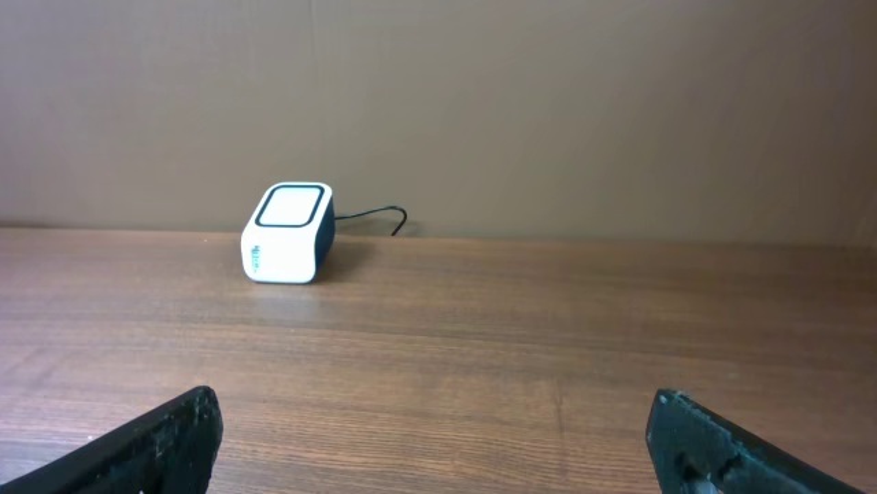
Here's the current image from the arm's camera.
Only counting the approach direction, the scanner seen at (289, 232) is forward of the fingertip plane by 0.395 metres.
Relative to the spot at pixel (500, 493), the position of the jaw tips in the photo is higher.
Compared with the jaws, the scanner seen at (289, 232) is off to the left.
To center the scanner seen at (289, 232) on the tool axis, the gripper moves 0.168 metres to the left and 0.126 metres down.
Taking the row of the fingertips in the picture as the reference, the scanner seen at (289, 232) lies above it.
